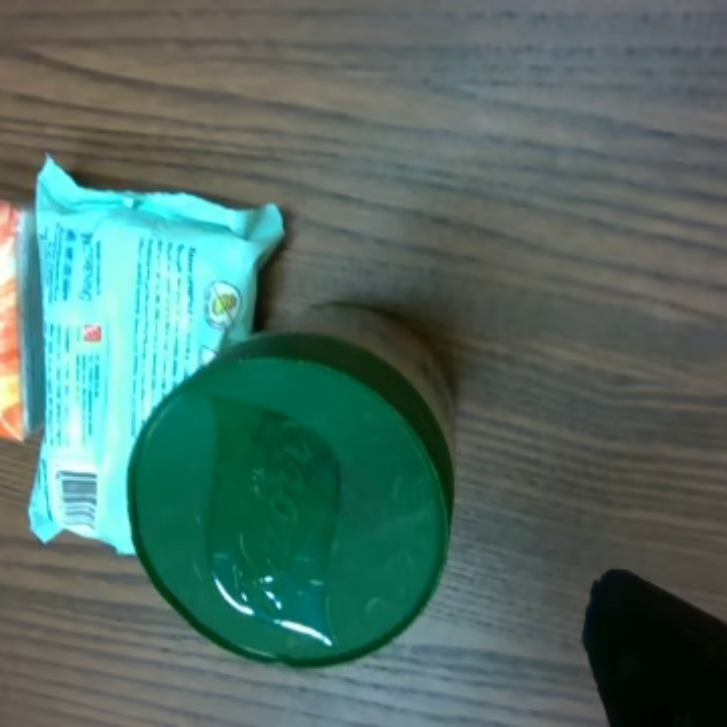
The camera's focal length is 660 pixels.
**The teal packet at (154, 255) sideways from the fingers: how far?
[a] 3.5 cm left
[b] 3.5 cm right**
[a] 3.5 cm left

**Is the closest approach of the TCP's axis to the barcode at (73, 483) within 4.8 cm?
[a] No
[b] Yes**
[a] No

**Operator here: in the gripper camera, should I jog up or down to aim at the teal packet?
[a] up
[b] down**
[a] up

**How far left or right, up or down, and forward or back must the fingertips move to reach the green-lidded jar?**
0.3 cm right / 0.3 cm up / 3.5 cm forward

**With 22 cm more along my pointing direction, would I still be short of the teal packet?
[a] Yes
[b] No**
[b] No

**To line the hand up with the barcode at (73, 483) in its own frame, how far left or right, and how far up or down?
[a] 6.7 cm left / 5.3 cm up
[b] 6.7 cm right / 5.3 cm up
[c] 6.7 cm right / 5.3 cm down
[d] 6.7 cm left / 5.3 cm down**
[d] 6.7 cm left / 5.3 cm down

